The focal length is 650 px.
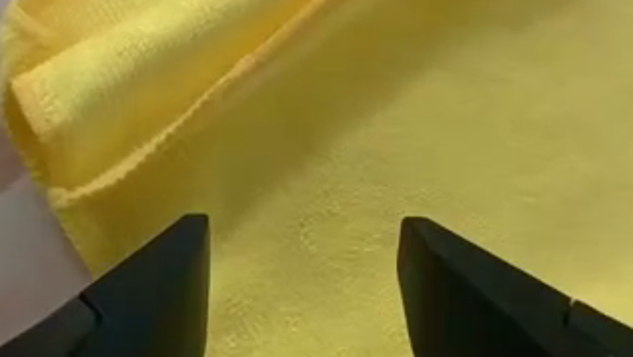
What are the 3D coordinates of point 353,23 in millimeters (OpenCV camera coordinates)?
(10, -43, 177)

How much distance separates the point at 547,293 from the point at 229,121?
103 millimetres

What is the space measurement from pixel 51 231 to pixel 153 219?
0.082 ft

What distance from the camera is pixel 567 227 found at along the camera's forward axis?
0.182 metres

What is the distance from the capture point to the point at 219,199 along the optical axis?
0.163 metres

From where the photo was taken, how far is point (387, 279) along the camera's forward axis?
16.9cm

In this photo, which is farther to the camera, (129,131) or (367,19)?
(367,19)

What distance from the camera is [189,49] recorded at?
0.518ft

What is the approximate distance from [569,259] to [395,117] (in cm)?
5.9

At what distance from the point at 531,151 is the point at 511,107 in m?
0.013

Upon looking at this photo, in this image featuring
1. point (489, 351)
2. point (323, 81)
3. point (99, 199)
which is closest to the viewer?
point (489, 351)

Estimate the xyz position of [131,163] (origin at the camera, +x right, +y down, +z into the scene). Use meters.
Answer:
(-0.046, -0.004, 0.156)

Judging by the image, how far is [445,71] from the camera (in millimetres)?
184

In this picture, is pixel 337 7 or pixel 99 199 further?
pixel 337 7

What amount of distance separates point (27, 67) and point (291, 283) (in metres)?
0.085

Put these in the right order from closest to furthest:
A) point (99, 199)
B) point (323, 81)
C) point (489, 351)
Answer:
point (489, 351) → point (99, 199) → point (323, 81)

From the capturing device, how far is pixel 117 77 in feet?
0.497

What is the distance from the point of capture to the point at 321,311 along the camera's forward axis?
164mm

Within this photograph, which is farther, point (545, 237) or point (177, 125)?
point (545, 237)

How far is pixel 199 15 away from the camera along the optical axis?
158 mm

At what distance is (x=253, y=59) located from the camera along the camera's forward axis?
16.6cm

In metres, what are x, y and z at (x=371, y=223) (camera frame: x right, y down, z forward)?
(0.014, 0.011, 0.171)

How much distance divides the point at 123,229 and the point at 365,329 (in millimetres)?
65
